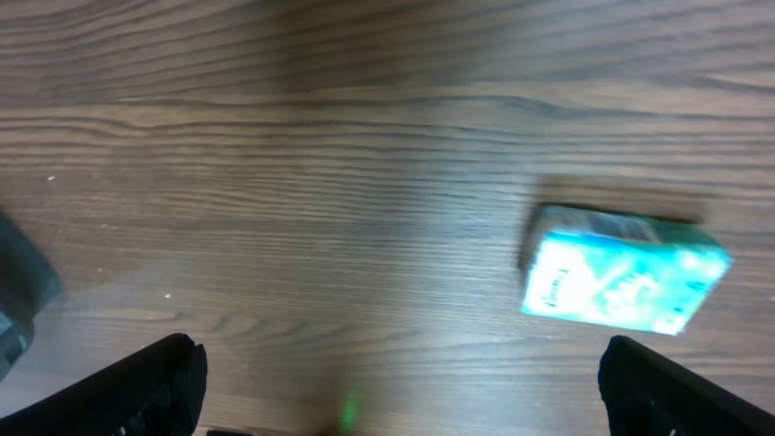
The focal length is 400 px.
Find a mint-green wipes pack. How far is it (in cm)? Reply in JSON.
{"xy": [625, 271], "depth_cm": 17.1}
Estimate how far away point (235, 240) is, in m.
0.24
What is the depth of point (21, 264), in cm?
27.4
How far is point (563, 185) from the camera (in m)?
0.18
